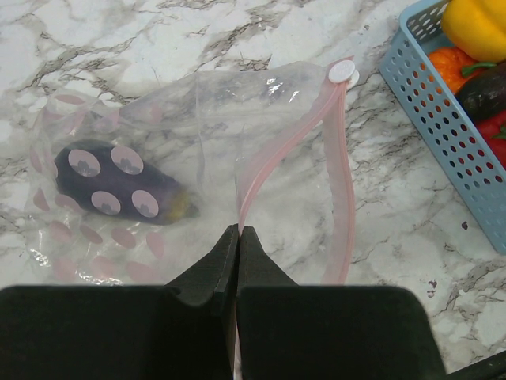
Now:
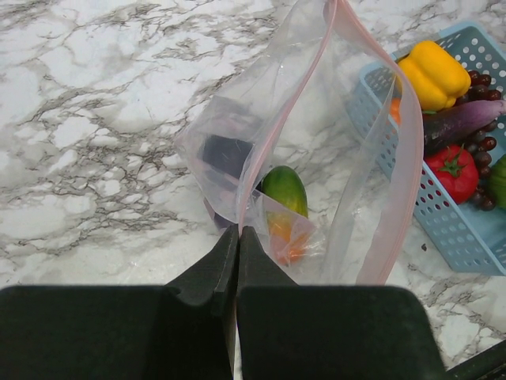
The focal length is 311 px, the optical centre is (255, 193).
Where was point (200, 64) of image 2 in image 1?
[210, 13]
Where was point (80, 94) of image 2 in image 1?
[80, 54]
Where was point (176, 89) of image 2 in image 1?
[184, 44]
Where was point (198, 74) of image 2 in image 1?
[209, 26]
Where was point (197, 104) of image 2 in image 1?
[207, 62]
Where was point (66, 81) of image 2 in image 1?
[64, 39]
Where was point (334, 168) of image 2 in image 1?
[363, 134]
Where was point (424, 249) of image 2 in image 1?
[465, 228]
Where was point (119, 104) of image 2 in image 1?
[122, 64]
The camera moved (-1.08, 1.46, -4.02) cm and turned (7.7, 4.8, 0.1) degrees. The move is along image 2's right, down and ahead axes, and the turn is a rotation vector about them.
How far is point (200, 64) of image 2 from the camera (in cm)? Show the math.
In image 1: (210, 13)
Lens distortion: small
With the camera's turn undone = (210, 13) rotated by (-7.7, -4.8, -0.1) degrees = (187, 63)
Shift in x = 187 − 200 = -13 px
Pixels from centre = 187 − 255 = -68 px
Depth = (focal length × move right − pixels from centre × move ahead) ÷ shift = (311 × (-1.08) − (-68) × (-4.02)) ÷ (-13) = (-335.88 − 273.36) ÷ (-13) = -609.24 ÷ (-13) = 46.9 cm
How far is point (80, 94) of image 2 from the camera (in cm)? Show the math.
In image 1: (80, 54)
Lens distortion: small
With the camera's turn undone = (80, 54) rotated by (-7.7, -4.8, -0.1) degrees = (54, 96)
Shift in x = 54 − 80 = -26 px
Pixels from centre = 54 − 255 = -201 px
Depth = (focal length × move right − pixels from centre × move ahead) ÷ shift = (311 × (-1.08) − (-201) × (-4.02)) ÷ (-26) = (-335.88 − 808.02) ÷ (-26) = -1143.9 ÷ (-26) = 44.0 cm
